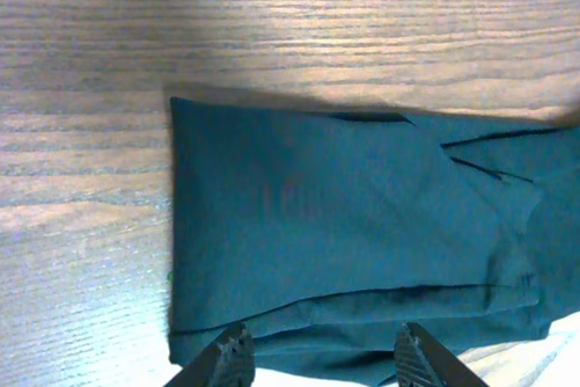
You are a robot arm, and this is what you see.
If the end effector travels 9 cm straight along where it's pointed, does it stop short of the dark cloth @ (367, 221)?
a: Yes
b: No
a
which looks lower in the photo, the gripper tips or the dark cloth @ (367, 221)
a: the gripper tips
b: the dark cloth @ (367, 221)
a
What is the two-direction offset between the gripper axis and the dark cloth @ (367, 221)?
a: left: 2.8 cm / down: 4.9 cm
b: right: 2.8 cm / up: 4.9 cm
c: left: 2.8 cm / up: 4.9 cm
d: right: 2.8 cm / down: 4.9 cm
d
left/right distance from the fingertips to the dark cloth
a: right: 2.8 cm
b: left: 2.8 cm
a
